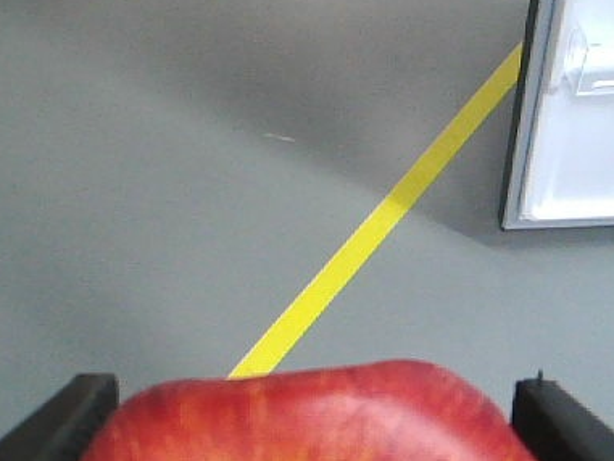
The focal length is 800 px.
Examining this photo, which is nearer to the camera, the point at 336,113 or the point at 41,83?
the point at 336,113

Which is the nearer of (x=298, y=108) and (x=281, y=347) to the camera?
(x=281, y=347)

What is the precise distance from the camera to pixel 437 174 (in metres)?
1.55

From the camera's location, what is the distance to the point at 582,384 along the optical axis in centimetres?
123.3

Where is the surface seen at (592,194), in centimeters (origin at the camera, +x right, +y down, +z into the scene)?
(47.1, -6.0, 131.2)

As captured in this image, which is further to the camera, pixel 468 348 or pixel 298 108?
pixel 298 108

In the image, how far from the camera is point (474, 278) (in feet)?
4.54

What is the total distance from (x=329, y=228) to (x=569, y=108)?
50.5cm

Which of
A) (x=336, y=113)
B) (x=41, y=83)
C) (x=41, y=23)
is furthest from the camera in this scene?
(x=41, y=23)

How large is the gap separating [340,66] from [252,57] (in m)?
0.21

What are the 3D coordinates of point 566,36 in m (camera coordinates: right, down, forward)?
(0.342, -0.256, 1.050)

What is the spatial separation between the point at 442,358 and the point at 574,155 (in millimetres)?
384

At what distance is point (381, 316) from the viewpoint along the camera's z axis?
4.431 feet

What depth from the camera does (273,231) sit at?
59.06 inches

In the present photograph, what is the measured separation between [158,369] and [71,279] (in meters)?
0.27

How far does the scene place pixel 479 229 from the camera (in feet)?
4.76

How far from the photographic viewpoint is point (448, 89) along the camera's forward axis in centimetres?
171.4

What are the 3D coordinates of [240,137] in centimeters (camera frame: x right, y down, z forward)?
(-13.9, -19.6, 167.9)

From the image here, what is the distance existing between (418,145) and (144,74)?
0.67 m

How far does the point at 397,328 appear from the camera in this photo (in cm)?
133.1

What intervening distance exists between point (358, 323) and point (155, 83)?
0.81 meters

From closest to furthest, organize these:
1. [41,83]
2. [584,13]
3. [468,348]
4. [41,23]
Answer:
[584,13], [468,348], [41,83], [41,23]

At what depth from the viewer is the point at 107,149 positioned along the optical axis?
169.6cm
